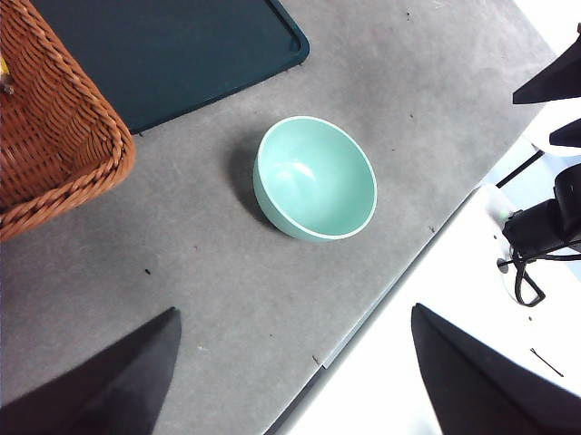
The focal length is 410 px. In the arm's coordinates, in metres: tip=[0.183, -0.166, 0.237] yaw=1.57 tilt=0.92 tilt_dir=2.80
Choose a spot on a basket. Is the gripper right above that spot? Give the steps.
Basket: pixel (45, 128)
Going straight down, the gripper lands at: (179, 390)
Error right in the image ≈ -0.126 m
Error up in the image ≈ 0.174 m
Image right, in the arm's axes = (cos(yaw), sin(yaw)) = (cos(1.57), sin(1.57)) = (0.001, 1.000)
Image up, in the arm's axes = (-sin(yaw), cos(yaw)) = (-1.000, 0.001)
Move = error right · image right + error up · image up = -0.126 · (0.001, 1.000) + 0.174 · (-1.000, 0.001) = (-0.174, -0.126) m
Goal = tip + move = (0.183, -0.166) + (-0.174, -0.126) = (0.009, -0.292) m
Length of the move = √((-0.174)² + (-0.126)²) = 0.215 m
Lined up (within 0.02 m)? 0.215 ≥ 0.02, so no
